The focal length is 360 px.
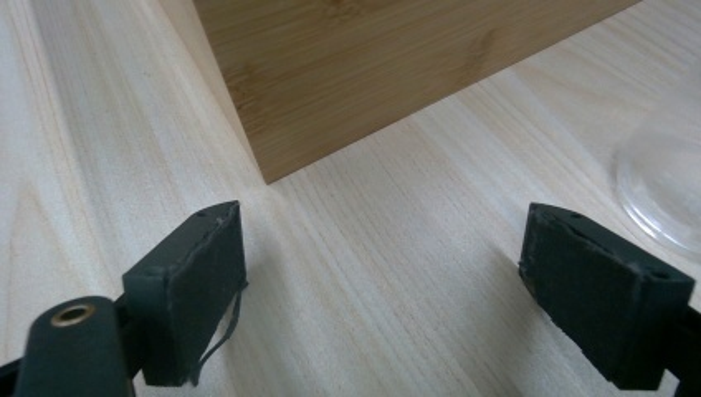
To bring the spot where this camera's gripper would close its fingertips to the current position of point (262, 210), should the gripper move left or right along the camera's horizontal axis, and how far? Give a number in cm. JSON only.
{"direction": "left", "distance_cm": 3.6}

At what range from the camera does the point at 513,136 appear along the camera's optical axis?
0.413 ft

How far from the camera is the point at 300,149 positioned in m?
0.111

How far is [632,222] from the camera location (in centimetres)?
10.9

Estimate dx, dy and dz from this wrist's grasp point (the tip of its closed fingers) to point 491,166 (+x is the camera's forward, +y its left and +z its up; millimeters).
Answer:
(7, -39, 17)

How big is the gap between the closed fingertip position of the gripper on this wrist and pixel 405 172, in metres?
0.019

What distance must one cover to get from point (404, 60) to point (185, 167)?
7.8cm

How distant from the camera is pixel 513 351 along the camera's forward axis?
9.2cm

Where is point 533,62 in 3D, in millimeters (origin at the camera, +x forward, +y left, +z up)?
(144, -74, 55)

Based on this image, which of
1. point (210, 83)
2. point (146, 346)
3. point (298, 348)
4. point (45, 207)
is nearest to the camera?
point (146, 346)

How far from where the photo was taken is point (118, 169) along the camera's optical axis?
0.119m

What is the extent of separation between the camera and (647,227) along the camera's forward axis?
0.355 ft

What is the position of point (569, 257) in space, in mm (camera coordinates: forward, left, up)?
(72, -44, -12)

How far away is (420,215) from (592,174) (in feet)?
0.198

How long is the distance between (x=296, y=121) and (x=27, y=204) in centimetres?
9.1

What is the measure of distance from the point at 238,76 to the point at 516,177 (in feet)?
0.296

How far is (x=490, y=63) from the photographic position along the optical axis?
0.133 meters

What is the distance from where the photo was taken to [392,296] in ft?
0.324

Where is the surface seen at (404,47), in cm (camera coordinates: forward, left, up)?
(10.0, -1.5, 4.2)

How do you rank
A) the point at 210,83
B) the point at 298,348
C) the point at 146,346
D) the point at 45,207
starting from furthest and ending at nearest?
the point at 210,83, the point at 45,207, the point at 298,348, the point at 146,346

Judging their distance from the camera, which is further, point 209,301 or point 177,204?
point 177,204

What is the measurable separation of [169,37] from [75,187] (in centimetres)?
7.6

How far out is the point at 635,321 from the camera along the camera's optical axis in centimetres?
5.8

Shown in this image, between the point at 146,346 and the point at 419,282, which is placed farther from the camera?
the point at 419,282

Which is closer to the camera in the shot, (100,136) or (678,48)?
(100,136)

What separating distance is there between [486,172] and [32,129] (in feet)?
0.526

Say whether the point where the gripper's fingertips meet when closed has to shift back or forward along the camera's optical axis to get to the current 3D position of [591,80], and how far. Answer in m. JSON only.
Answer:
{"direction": "forward", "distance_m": 0.027}
